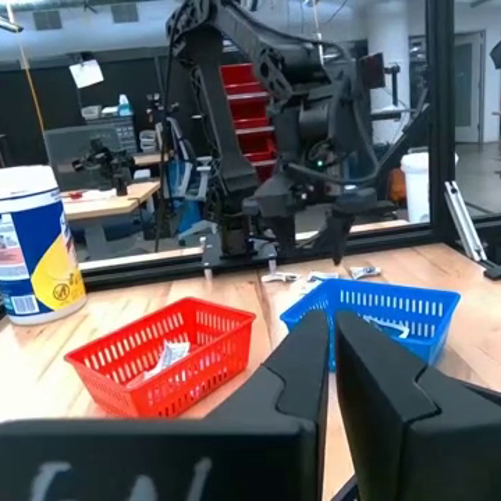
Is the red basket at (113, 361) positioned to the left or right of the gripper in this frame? left
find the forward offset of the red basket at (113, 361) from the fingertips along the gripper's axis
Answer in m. about 0.281 m
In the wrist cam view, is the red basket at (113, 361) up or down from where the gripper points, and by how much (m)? down 0.193 m
